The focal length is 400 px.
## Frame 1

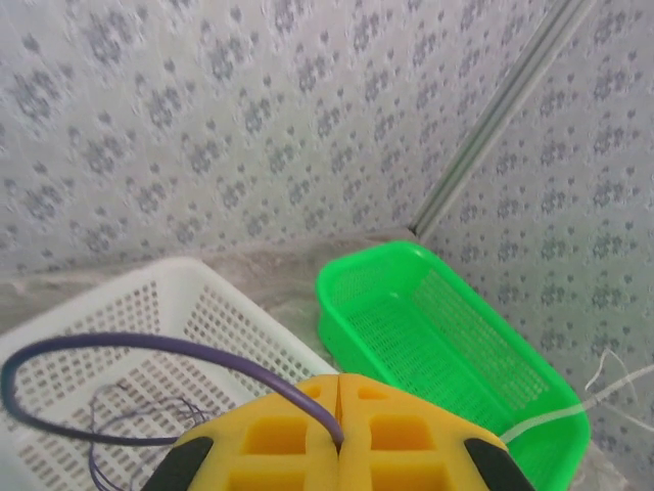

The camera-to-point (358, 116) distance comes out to 24 inches.
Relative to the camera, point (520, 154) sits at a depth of 30 inches.
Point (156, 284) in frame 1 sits 17 inches from the camera.
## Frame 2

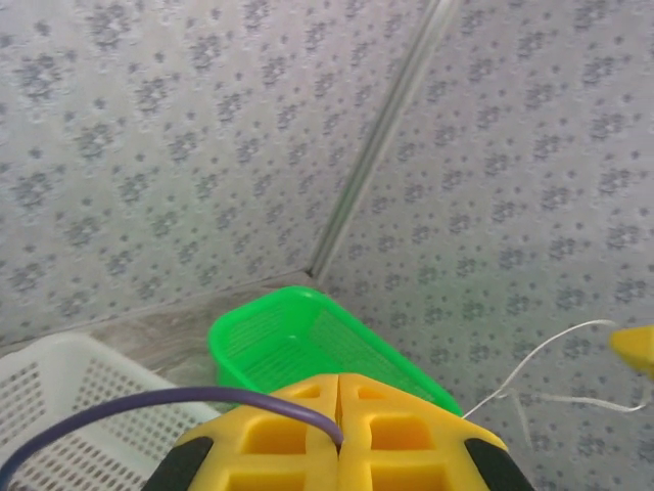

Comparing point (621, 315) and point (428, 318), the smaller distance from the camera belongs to point (621, 315).
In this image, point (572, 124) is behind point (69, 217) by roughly 6 inches.
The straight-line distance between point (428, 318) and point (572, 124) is 18 inches.
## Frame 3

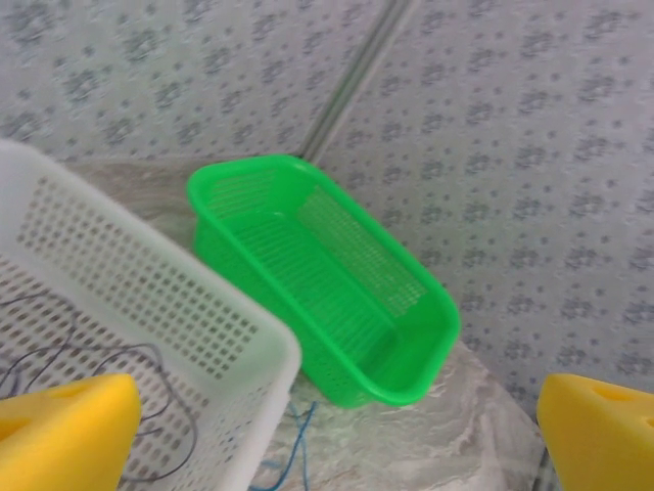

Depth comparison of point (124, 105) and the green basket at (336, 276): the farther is the green basket at (336, 276).
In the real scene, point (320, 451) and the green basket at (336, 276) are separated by 11 inches, point to point.
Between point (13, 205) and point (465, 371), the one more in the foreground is point (13, 205).
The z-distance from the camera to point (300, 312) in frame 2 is 29 inches.
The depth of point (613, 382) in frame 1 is 27 inches.
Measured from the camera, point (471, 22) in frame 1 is 23 inches away.
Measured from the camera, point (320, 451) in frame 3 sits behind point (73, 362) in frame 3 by 3 inches.
